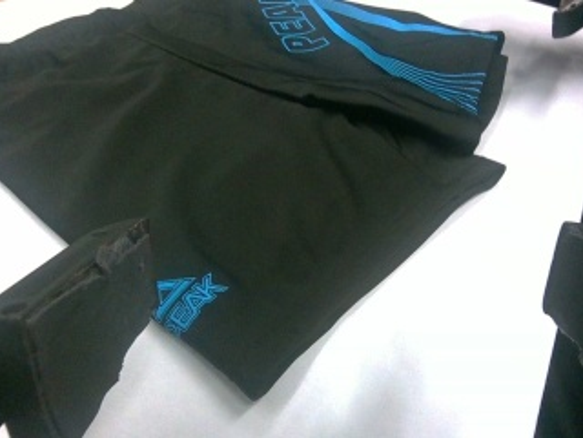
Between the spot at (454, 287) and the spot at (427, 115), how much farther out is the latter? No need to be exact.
72 mm.

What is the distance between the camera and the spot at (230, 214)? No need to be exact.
206 mm.

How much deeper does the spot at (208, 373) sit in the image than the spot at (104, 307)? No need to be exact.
83 mm.

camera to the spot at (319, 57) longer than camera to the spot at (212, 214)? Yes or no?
Yes.

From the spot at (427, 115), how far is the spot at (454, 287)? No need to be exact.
126 mm.

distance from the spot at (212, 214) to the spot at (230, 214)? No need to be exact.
9 mm.

